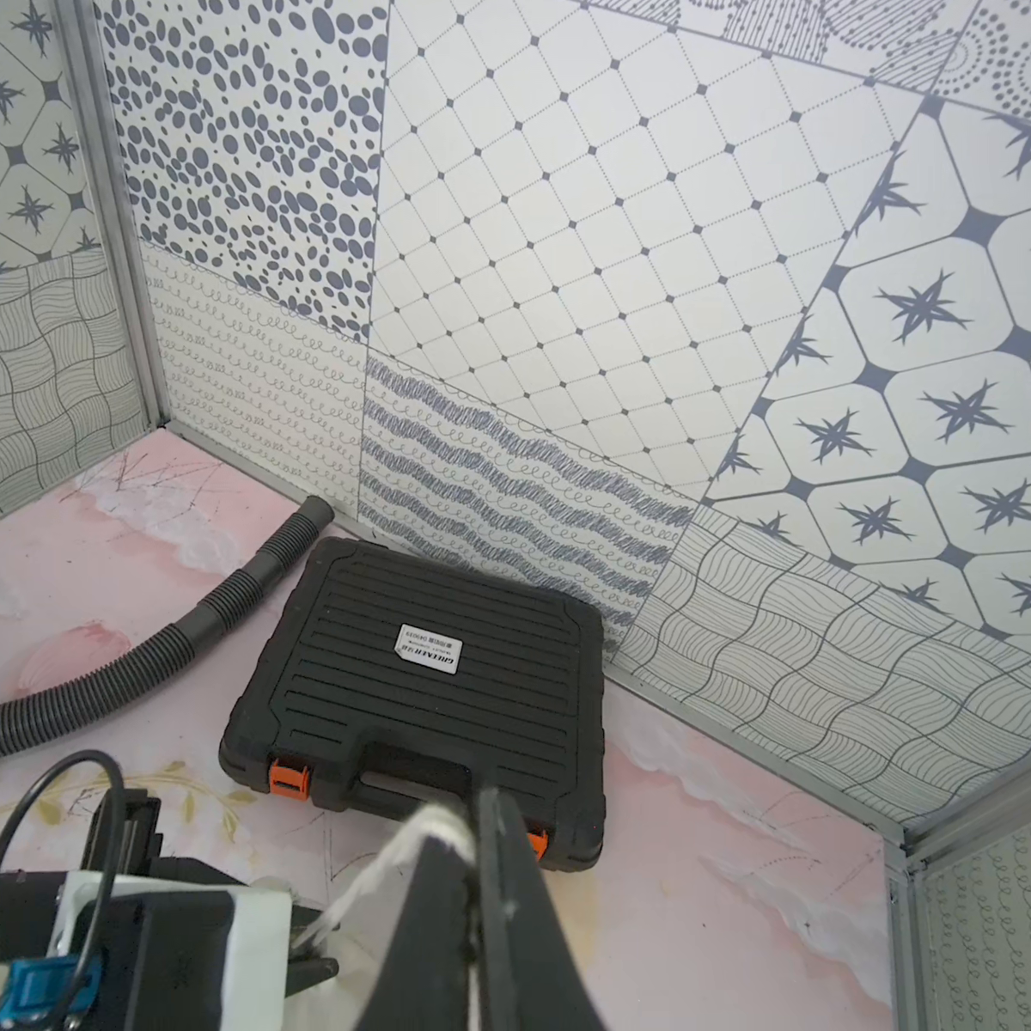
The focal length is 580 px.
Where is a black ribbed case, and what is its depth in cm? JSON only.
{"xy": [399, 732], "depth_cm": 56.1}
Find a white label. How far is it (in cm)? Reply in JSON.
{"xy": [422, 646], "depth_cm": 63.2}
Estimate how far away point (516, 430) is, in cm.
65.5
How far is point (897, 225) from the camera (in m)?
0.41
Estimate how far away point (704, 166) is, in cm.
44.9
